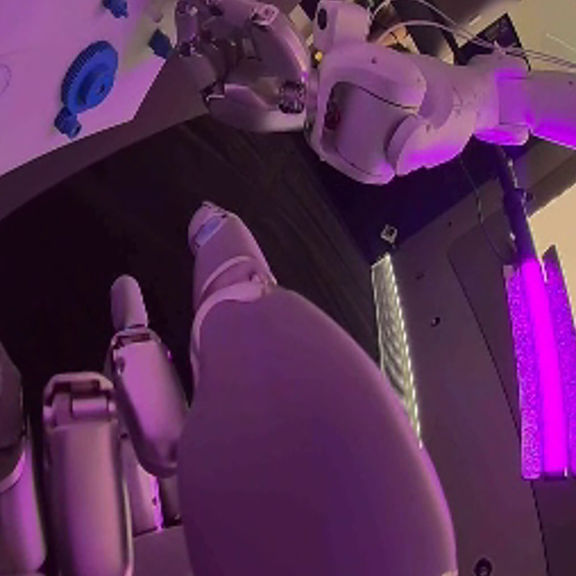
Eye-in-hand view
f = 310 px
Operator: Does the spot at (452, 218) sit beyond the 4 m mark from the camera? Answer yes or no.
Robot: No
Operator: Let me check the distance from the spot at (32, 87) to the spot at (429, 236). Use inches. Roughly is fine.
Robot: It's about 116 in.
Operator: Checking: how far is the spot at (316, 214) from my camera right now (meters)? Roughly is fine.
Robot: It's roughly 2.30 m from the lens.
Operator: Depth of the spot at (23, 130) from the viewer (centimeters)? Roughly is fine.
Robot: 19 cm, roughly.
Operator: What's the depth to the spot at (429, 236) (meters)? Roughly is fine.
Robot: Around 2.69 m.
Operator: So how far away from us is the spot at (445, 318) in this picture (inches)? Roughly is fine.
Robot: Its depth is about 80 in.
